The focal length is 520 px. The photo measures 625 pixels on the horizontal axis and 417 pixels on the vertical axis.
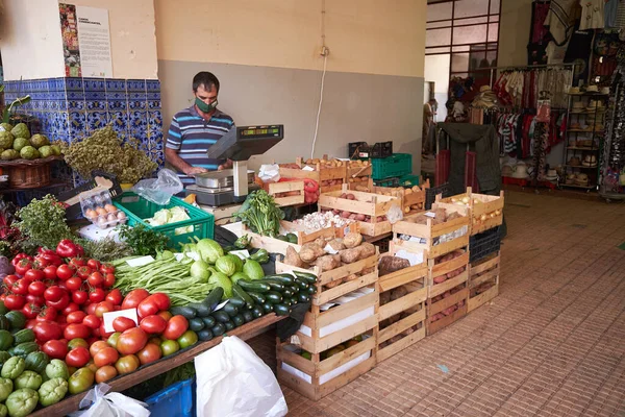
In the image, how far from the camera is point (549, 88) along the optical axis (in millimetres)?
10469

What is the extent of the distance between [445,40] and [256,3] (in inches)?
358

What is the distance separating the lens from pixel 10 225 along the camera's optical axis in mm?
3141

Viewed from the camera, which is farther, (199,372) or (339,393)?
(339,393)

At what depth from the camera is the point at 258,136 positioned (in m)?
3.64

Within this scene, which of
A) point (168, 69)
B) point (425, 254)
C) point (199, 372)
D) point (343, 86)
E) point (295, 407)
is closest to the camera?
point (199, 372)

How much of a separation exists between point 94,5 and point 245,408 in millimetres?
3012

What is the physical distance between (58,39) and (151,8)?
2.53 feet

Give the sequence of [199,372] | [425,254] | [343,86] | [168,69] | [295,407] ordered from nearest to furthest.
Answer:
1. [199,372]
2. [295,407]
3. [425,254]
4. [168,69]
5. [343,86]

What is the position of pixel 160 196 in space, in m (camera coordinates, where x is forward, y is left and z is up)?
(3.75, 1.10, 0.09)

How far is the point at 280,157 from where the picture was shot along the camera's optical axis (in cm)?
572

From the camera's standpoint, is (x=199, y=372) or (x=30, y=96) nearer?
(x=199, y=372)

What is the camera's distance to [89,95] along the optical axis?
12.4 ft

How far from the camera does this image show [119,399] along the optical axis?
203 centimetres

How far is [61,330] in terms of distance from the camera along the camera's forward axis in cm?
231

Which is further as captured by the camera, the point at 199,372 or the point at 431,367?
the point at 431,367

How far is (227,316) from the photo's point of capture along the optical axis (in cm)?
254

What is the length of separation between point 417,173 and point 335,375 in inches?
200

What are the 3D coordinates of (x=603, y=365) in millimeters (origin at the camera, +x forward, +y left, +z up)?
(3508, -1972, -1062)

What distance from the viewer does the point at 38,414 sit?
73.8 inches

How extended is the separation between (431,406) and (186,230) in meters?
1.89

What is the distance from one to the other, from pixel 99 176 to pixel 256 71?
7.63ft

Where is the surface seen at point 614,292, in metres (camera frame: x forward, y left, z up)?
(4.85, -2.82, -0.78)
